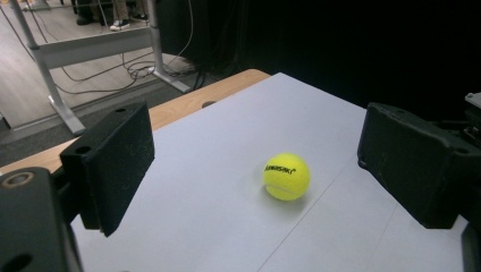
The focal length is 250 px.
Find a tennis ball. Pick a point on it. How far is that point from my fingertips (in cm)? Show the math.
Where the fingertips would meet: at (251, 125), depth ≈ 10.8 cm
Tennis ball: at (286, 177), depth ≈ 32.5 cm
Ahead = object depth − fingertip depth = 32.5 − 10.8 = 21.7 cm
Right of the fingertips ≈ 5.6 cm
Down from the fingertips ≈ 5.9 cm
Straight-line distance = √(ahead² + right² + down²) = √(21.7² + 5.6² + 5.9²) = 23.2 cm
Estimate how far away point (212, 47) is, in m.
1.903
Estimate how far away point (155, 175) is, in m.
0.375
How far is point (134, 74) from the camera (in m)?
2.118
